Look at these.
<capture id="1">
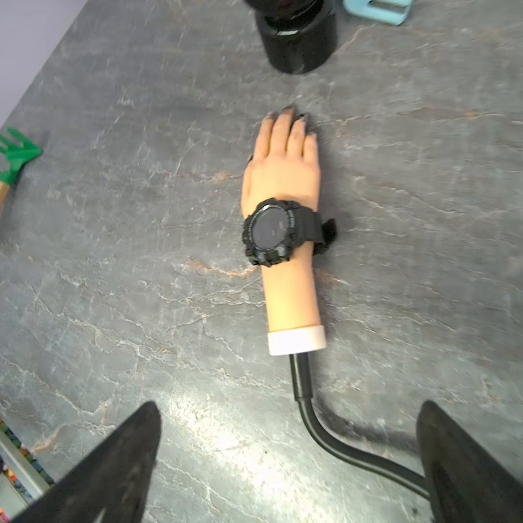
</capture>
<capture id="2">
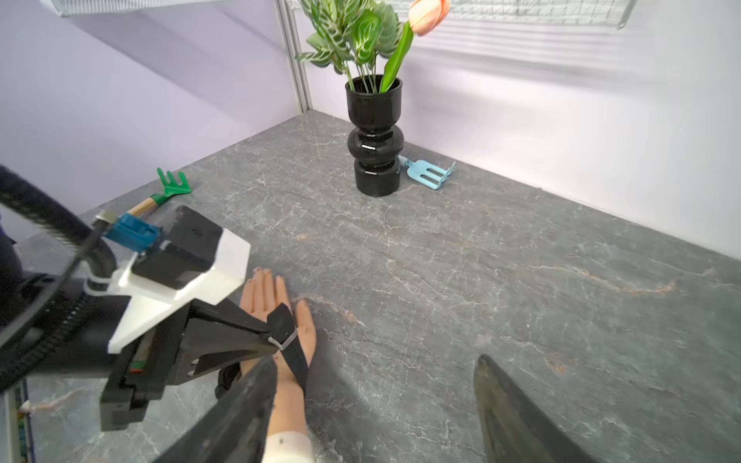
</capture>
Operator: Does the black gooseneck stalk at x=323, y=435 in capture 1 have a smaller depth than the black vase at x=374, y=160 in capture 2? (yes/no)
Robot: Yes.
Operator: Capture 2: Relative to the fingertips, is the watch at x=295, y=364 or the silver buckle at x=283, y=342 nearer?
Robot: The silver buckle.
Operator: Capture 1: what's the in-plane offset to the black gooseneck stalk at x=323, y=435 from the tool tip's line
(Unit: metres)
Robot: 0.028 meters right, 0.134 meters down.
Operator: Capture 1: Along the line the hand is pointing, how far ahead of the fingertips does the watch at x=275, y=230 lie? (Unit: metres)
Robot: Approximately 0.160 meters.
